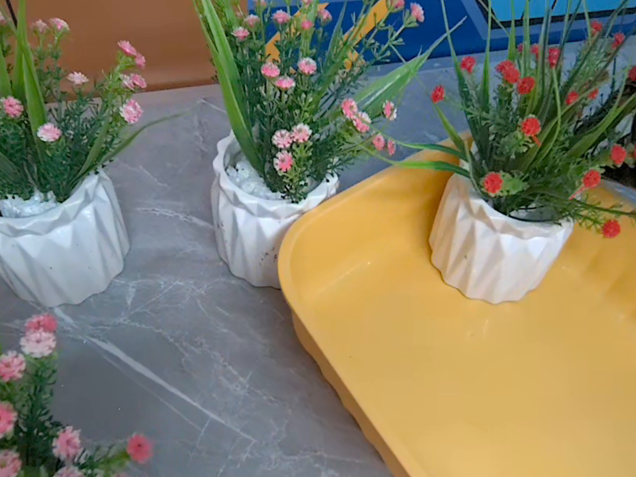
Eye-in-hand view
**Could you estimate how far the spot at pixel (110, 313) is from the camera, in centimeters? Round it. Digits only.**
37

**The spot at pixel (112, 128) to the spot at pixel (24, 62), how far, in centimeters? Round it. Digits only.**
5

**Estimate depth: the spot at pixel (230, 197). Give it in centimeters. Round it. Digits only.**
34

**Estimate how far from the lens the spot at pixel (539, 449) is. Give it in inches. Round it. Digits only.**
13

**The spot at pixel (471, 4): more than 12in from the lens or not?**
yes

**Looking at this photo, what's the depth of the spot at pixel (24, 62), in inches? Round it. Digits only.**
11

